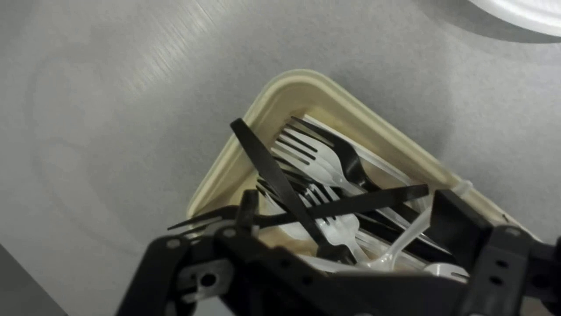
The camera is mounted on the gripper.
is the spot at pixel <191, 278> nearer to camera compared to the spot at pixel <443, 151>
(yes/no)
yes

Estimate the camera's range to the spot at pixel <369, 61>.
~21.1 centimeters

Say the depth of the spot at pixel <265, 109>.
~19.2 centimeters

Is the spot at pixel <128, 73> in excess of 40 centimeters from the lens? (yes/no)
no

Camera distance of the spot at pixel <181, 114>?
~26.0 centimeters

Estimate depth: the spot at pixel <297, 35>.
~21.7 centimeters

